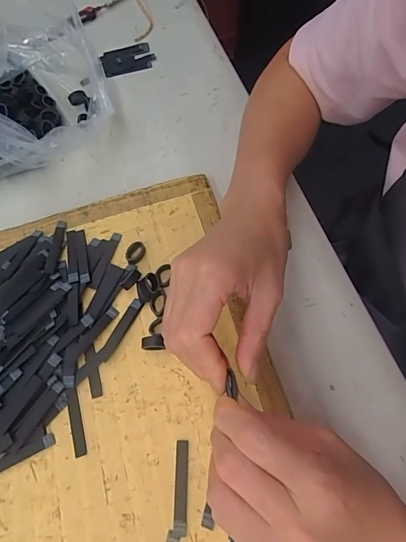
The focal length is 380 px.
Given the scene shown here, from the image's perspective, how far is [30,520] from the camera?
0.283m

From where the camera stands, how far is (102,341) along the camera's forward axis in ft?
1.079

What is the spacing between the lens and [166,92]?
46.2cm

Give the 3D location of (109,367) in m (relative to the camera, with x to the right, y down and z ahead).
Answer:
(-0.079, 0.081, 0.322)

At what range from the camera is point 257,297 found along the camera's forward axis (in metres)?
0.248

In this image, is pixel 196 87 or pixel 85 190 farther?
pixel 196 87

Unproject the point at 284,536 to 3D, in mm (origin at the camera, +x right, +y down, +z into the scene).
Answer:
(40, 130, 190)

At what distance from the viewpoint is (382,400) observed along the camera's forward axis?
312mm

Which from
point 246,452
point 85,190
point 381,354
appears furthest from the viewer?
point 85,190

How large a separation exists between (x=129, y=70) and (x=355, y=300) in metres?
0.393

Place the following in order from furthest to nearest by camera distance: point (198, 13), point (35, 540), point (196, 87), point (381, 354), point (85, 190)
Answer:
point (198, 13), point (196, 87), point (85, 190), point (381, 354), point (35, 540)

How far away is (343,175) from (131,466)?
0.433m

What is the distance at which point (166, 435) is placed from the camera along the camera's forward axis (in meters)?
0.298

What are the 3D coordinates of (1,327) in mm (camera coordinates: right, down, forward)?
(-174, 49, 325)

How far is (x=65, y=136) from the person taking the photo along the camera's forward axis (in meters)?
0.368

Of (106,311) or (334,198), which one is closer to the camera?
(106,311)

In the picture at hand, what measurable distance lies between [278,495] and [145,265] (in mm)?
223

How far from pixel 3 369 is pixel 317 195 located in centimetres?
43.5

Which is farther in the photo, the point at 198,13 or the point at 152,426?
the point at 198,13

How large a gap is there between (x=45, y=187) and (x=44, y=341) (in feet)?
0.604

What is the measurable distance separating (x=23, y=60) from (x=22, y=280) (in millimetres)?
242

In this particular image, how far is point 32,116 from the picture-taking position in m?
0.432

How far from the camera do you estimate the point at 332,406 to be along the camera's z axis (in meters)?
0.310
